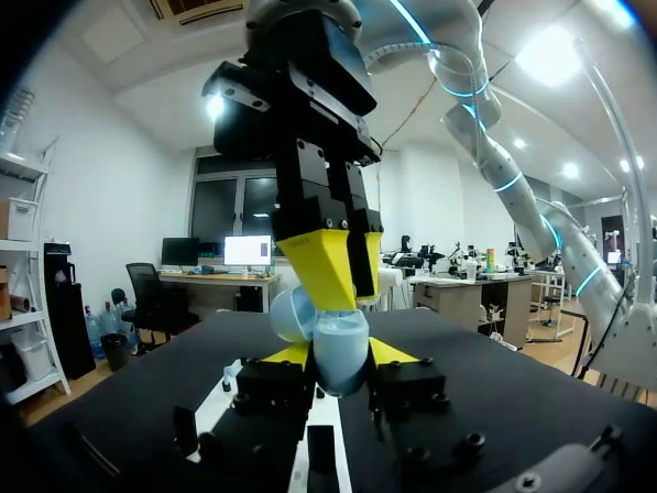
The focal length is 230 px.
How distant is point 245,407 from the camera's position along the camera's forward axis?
60 mm

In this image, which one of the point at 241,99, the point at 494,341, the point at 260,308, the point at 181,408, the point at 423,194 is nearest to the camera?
the point at 241,99

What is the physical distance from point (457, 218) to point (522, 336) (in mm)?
1707

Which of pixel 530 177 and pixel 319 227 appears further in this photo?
pixel 530 177

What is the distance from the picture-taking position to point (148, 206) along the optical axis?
2.164m

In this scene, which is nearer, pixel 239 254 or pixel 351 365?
pixel 351 365

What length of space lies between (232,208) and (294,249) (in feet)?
10.274

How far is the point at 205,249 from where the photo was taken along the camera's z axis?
269.0 cm

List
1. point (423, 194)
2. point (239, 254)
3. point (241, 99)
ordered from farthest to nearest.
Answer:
point (423, 194) → point (239, 254) → point (241, 99)

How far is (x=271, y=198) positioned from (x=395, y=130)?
1.775m

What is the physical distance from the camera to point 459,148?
2.592 m

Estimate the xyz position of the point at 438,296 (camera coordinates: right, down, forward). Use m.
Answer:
(0.745, 0.339, 1.423)

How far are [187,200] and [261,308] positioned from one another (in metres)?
1.951

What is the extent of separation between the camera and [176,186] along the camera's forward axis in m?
2.732

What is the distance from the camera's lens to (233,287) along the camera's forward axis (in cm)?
228.7

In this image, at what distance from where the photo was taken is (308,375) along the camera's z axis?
0.085 meters

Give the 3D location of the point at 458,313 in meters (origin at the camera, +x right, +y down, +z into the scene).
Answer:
(0.904, 0.463, 1.390)

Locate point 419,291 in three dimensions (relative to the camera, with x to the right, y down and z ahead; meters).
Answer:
(0.726, 0.354, 1.722)

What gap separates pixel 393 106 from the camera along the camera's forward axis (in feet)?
6.401

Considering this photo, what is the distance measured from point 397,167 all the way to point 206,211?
267.9cm

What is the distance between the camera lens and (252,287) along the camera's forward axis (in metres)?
2.143

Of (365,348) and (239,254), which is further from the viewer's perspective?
(239,254)

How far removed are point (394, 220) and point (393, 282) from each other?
1801 mm
